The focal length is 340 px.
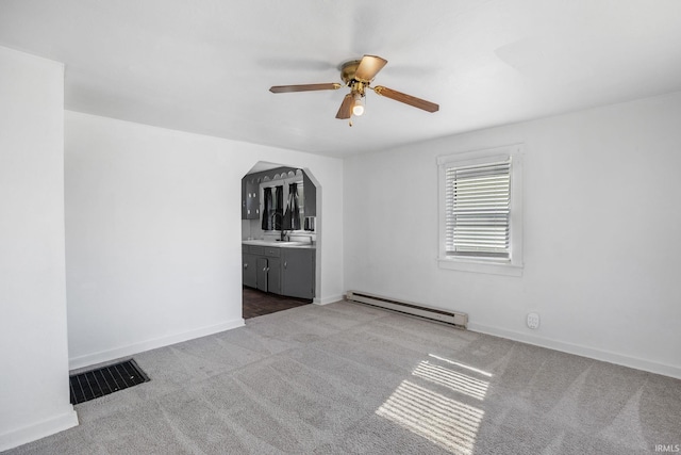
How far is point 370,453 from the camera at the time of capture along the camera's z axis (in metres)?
1.89

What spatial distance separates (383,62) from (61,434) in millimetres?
2923

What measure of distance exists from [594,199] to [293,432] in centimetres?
322

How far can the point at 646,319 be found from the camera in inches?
114

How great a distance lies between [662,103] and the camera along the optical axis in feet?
9.26

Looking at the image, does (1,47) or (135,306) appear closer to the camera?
(1,47)

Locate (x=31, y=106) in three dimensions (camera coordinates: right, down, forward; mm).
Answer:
(-1872, -735, 2061)

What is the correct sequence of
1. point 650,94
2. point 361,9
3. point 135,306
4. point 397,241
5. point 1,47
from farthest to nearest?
point 397,241 > point 135,306 > point 650,94 > point 1,47 > point 361,9

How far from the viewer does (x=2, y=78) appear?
198 centimetres

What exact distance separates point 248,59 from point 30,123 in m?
1.36

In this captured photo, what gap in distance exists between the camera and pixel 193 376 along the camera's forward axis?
9.30 ft

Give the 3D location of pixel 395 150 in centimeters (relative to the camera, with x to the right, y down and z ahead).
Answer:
(77, -107, 475)

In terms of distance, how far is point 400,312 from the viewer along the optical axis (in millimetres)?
4613

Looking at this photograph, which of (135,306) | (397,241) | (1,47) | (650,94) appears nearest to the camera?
(1,47)

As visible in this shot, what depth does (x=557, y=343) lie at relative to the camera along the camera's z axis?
337cm

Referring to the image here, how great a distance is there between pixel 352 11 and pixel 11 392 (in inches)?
112

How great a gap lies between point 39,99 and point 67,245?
56.3 inches

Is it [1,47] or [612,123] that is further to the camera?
[612,123]

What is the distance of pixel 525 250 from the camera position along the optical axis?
11.8 feet

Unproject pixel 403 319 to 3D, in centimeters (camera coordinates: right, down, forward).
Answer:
(82, 118, 440)

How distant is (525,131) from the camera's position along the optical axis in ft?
11.7

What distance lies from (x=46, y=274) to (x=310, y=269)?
142 inches

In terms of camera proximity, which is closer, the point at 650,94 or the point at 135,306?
the point at 650,94
